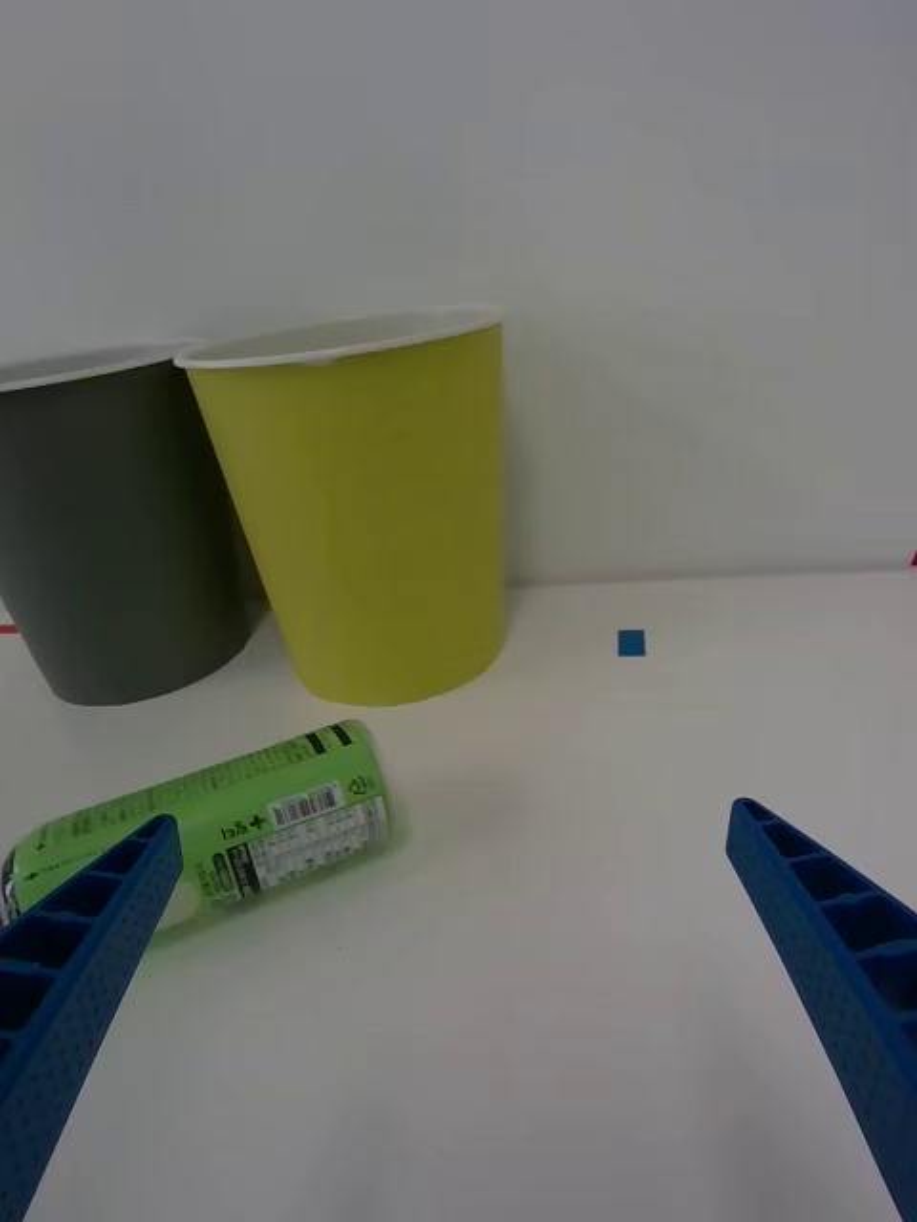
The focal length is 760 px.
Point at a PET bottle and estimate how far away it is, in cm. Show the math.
Location: (230, 835)
Endpoints: (170, 780), (214, 909)
Size in the image = √((214 − 170)² + (909 − 780)²) = 136 px
Actual size ≈ 6.1 cm
Depth = focal length × actual size / size in the image = 760 × 6.1 / 136 = 34.1 cm
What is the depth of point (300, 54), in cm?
48.1
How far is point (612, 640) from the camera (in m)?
0.540
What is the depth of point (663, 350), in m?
0.536
